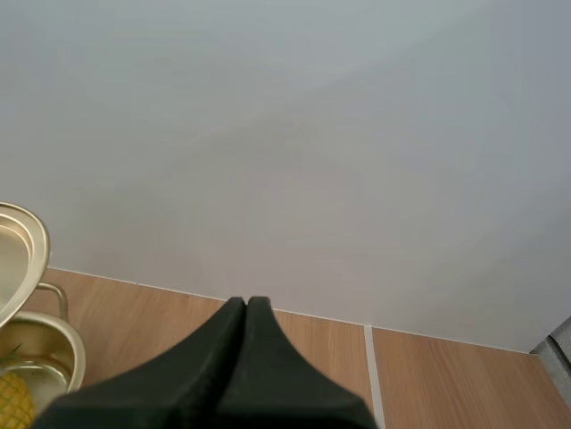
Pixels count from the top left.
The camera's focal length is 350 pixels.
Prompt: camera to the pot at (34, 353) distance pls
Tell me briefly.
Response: About 0.366 m from the camera.

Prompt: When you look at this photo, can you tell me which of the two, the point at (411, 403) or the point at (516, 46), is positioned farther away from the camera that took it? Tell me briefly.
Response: The point at (411, 403) is further away.

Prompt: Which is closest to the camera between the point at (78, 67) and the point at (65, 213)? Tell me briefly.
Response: The nearer one is the point at (78, 67).

